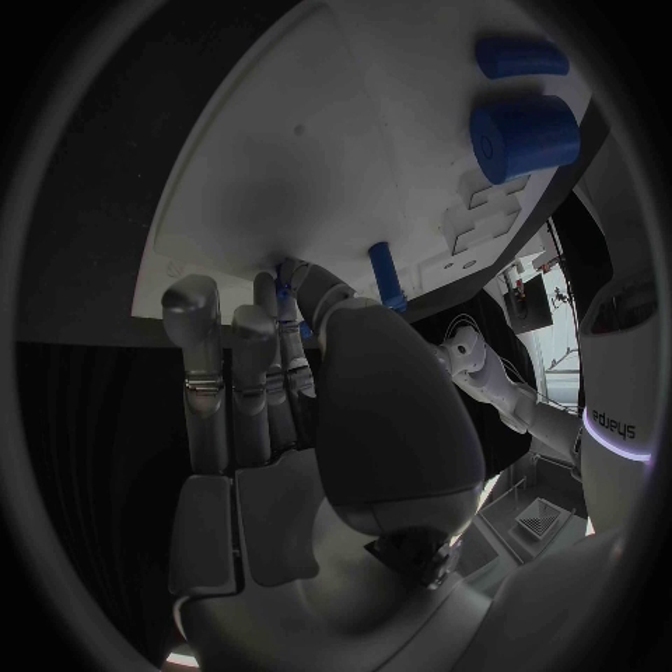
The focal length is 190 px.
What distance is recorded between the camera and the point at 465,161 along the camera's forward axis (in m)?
0.08

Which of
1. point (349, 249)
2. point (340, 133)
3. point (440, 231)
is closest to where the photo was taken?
point (340, 133)

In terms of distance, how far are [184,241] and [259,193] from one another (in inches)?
1.70

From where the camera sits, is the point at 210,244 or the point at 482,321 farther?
the point at 482,321

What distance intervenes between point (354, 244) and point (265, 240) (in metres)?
0.06

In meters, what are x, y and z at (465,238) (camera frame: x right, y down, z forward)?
(0.116, -0.067, 0.131)

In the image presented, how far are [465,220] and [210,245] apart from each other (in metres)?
0.17

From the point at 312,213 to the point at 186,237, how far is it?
6.4 cm

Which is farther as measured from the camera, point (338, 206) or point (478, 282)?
point (478, 282)

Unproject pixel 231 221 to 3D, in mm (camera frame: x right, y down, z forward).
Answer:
(-46, -42, 75)

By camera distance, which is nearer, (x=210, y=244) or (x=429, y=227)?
(x=210, y=244)

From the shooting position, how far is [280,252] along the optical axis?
110 mm

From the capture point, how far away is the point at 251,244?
0.309ft

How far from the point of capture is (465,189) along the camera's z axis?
0.317ft

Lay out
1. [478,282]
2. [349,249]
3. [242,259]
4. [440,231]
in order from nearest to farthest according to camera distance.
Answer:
[242,259] → [349,249] → [440,231] → [478,282]

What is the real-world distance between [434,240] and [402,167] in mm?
105

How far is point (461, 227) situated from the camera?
0.12 meters

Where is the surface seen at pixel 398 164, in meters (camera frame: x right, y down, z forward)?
(0.036, -0.073, 0.082)

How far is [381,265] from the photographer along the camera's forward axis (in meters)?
0.13

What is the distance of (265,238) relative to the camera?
0.09 meters

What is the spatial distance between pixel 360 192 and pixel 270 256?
2.41 inches

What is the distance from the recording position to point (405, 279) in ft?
0.79

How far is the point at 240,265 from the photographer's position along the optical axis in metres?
0.11
